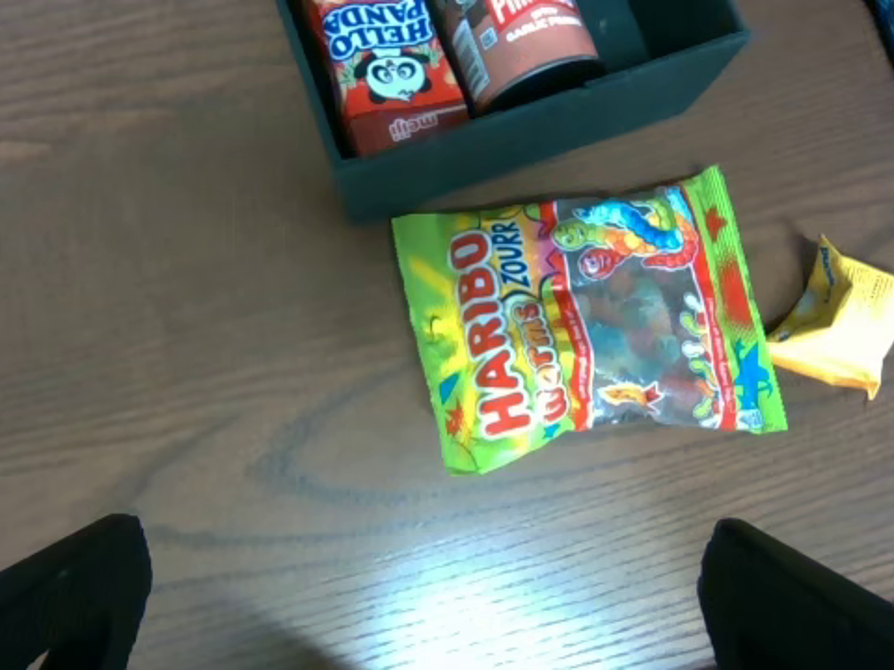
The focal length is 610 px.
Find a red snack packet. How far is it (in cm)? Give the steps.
Pixel: (401, 95)
Opposite edges: (333, 79), (441, 43)
Size in pixels = sqrt((441 - 333)^2 + (79 - 43)^2) = 114 px
Actual size ≈ 5.6 cm
Distance from the camera = focal length * actual size / size in pixels = 610 * 5.6 / 114 = 30.0 cm
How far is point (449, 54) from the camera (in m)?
0.320
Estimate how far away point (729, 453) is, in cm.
32.5
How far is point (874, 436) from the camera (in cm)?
32.5
